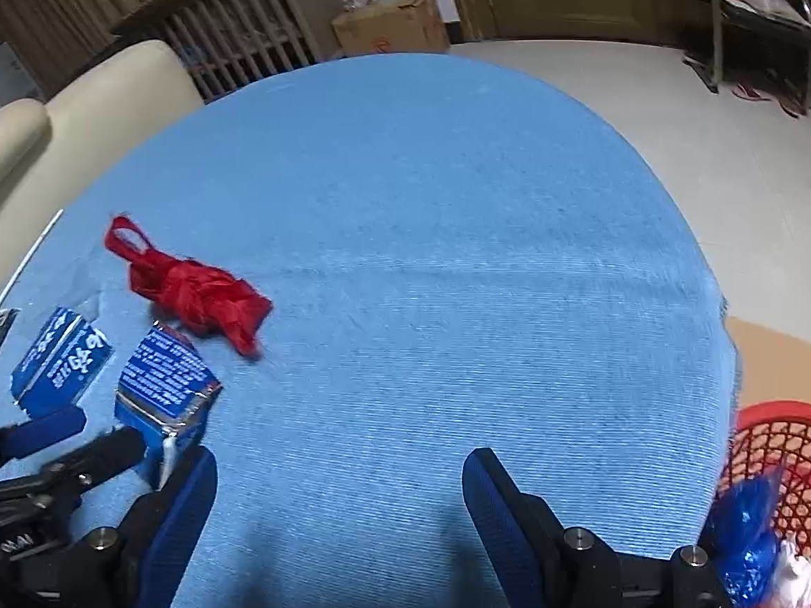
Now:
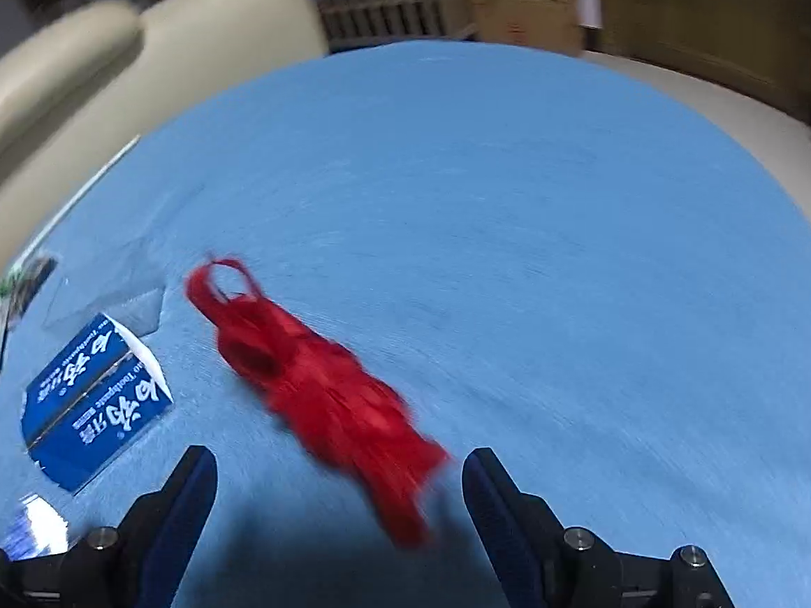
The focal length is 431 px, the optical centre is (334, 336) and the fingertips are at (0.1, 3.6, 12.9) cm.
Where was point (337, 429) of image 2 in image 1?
[195, 299]
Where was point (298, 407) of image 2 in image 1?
[175, 298]
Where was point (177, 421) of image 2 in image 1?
[117, 357]
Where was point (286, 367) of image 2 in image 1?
[165, 276]
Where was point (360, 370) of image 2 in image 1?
[205, 269]
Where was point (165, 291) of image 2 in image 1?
[101, 293]
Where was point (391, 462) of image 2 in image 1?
[228, 307]
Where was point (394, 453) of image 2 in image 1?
[223, 297]
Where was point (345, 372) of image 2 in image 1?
[199, 270]
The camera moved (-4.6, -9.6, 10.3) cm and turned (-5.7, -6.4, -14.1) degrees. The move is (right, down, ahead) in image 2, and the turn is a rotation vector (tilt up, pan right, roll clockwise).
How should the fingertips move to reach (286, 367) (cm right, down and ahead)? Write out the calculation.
Same point in image 1: (165, 276)
Lens distortion: small
Corrected for the turn = (165, 276) rotated by (5.7, 6.4, 14.1) degrees = (239, 201)
Shift in y = 201 - 367 = -166 px
Pixels from centre = 201 - 336 = -135 px
Depth = (focal length × move down - pixels from centre × move ahead) / shift = (431 × (-9.6) - (-135) × 10.3) / (-166) = (-4137.6 - (-1390.5)) / (-166) = -2747.1 / (-166) = 16.5 cm
Right of the camera = (x - centre x) × depth / focal length = (286 - 334) × 16.5 / 431 = -1.8 cm
Down from the camera = (y - centre y) × depth / focal length = (367 - 336) × 16.5 / 431 = 1.2 cm
Offset = (right, down, depth) - fingertips = (-1.8, 1.2, 16.5) - (0.1, 3.6, 12.9) = (-1.9, -2.4, 3.6) cm
Between the fingers? no
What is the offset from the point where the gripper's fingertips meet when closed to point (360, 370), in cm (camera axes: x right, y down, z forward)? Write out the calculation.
Same point in image 1: (205, 269)
Lens distortion: small
Corrected for the turn = (205, 269) rotated by (5.7, 6.4, 14.1) degrees = (278, 203)
Shift in y = 203 - 370 = -167 px
Pixels from centre = 203 - 336 = -133 px
Depth = (focal length × move down - pixels from centre × move ahead) / shift = (431 × (-9.6) - (-133) × 10.3) / (-167) = (-4137.6 - (-1369.9)) / (-167) = -2767.7 / (-167) = 16.6 cm
Right of the camera = (x - centre x) × depth / focal length = (360 - 334) × 16.6 / 431 = 1.0 cm
Down from the camera = (y - centre y) × depth / focal length = (370 - 336) × 16.6 / 431 = 1.3 cm
Offset = (right, down, depth) - fingertips = (1.0, 1.3, 16.6) - (0.1, 3.6, 12.9) = (0.9, -2.3, 3.7) cm
Between the fingers? no
